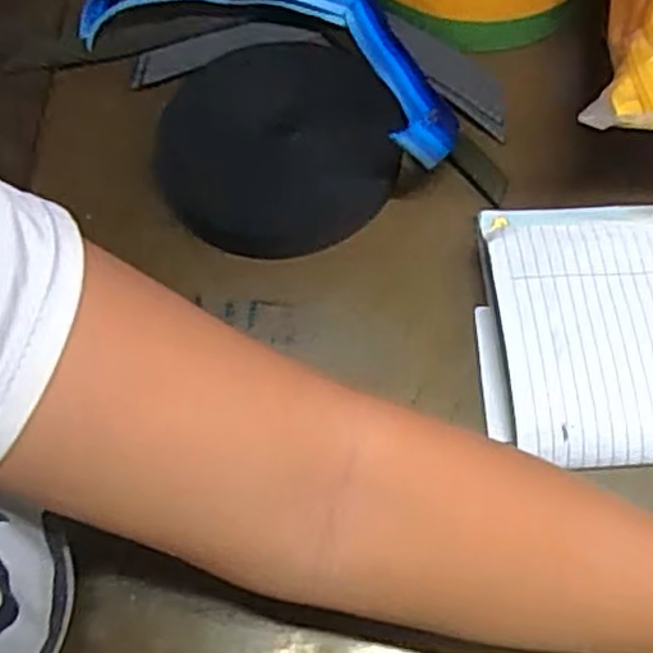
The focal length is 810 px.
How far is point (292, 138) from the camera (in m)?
0.46
